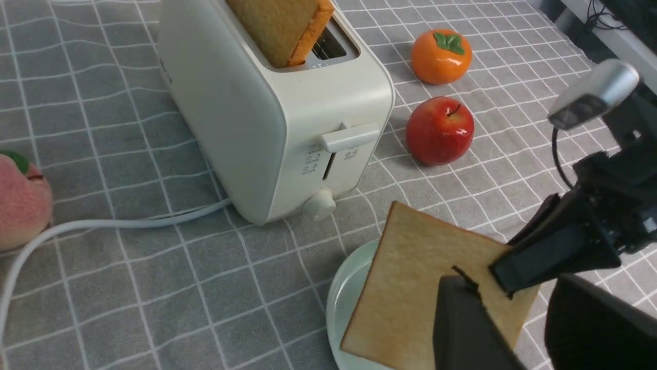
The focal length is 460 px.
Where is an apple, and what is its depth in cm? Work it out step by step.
Location: (440, 129)
Edges: (405, 137), (474, 124)
Size in pixels = sqrt((474 - 405)**2 + (137 - 124)**2) = 70 px
Real size ~ 8.2 cm
Distance = focal length * real size / size in pixels = 460 * 8.2 / 70 = 53.9 cm
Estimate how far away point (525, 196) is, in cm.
62.8
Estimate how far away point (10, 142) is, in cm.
41.4
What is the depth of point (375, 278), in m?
0.349
